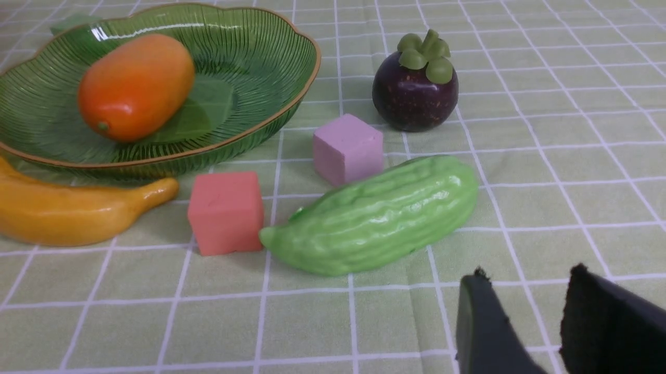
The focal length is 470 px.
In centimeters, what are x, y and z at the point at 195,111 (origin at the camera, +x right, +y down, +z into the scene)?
(-12.6, -7.2, 40.6)

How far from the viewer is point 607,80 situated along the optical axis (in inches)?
16.43

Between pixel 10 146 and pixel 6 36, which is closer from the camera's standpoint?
pixel 10 146

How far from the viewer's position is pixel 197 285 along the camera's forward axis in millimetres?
273

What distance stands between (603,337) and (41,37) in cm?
61.8

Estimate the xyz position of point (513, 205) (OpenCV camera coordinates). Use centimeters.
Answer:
(11.1, 0.7, 31.0)

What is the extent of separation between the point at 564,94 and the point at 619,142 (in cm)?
7.0

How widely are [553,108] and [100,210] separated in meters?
0.35

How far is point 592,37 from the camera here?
1.563 feet

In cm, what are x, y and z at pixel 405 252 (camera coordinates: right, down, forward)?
(3.5, 3.2, 26.7)

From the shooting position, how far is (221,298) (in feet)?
0.87

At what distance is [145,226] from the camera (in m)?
0.31

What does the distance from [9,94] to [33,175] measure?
0.233ft

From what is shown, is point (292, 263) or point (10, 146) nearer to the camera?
point (292, 263)

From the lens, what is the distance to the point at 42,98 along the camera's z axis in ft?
1.25

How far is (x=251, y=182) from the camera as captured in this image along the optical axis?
0.28 meters

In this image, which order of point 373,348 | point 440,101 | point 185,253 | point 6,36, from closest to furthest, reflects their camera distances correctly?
point 373,348 < point 185,253 < point 440,101 < point 6,36

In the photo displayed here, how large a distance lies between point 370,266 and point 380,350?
4.6 centimetres

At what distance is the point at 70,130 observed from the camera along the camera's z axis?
0.38m

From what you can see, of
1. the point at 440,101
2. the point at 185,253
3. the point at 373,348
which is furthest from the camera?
the point at 440,101

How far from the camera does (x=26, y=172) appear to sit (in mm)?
342

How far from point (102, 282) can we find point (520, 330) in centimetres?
23.5

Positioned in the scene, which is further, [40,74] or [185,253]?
[40,74]
